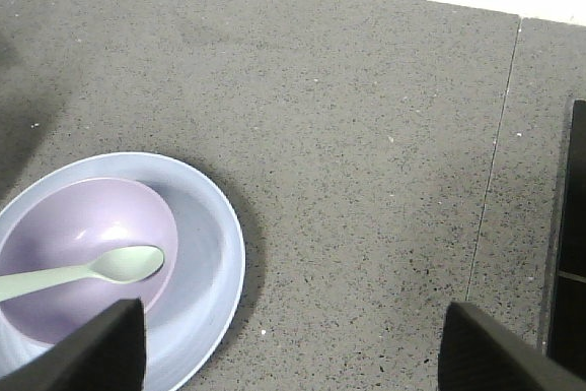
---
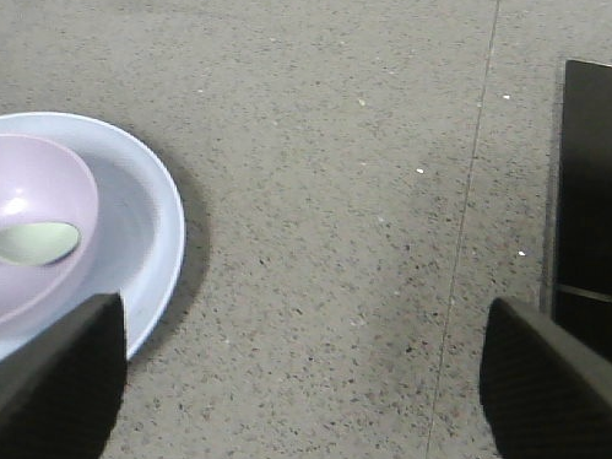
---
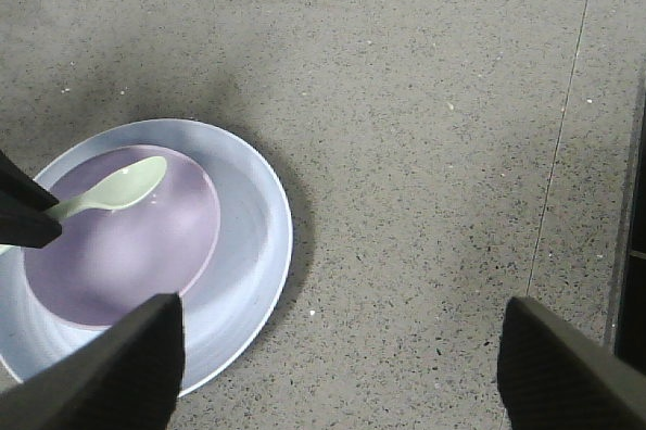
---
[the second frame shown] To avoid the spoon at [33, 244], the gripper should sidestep right.
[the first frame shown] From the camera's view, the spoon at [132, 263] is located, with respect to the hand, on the left.
